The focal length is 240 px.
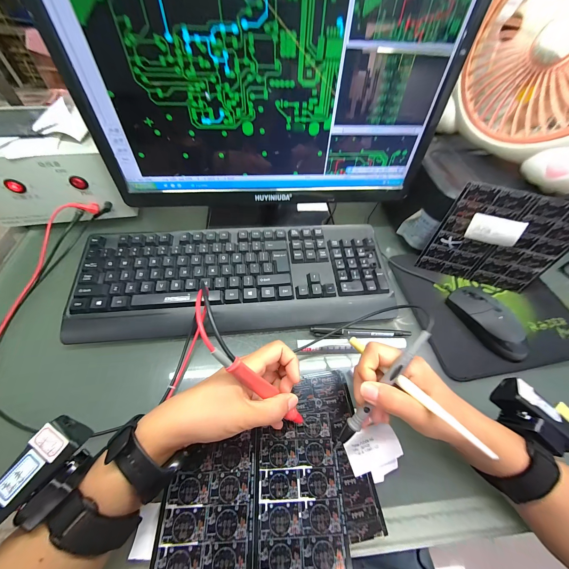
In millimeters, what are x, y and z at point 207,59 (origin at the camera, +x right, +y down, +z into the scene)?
(-81, -238, 254)

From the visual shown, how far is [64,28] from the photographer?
229mm

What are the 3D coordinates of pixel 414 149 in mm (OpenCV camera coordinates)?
(184, -192, 341)

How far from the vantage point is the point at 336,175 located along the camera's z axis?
358 millimetres

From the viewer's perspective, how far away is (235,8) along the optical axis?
22.9cm

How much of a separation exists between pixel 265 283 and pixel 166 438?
201 mm

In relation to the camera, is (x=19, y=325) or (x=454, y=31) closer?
(x=454, y=31)

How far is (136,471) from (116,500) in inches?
0.91

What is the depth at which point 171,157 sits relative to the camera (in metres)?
0.387

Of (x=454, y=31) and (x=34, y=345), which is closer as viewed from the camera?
(x=454, y=31)

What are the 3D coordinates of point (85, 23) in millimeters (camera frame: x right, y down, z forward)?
(-189, -249, 228)

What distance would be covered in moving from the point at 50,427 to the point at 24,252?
0.360m

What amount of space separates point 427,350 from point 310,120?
340mm

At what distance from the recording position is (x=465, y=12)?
0.801 feet

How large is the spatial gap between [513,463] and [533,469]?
15mm

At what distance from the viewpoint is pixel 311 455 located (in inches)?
9.66

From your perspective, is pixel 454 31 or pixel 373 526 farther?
pixel 454 31

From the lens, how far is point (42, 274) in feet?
1.126

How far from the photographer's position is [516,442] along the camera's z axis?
8.50 inches

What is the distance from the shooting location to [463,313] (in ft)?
1.130

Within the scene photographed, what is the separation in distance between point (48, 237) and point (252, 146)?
1.285 ft

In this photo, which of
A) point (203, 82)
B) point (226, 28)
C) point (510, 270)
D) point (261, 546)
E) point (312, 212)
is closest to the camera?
point (261, 546)

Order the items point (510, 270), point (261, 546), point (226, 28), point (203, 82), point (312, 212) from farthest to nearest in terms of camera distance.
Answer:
1. point (312, 212)
2. point (510, 270)
3. point (203, 82)
4. point (226, 28)
5. point (261, 546)
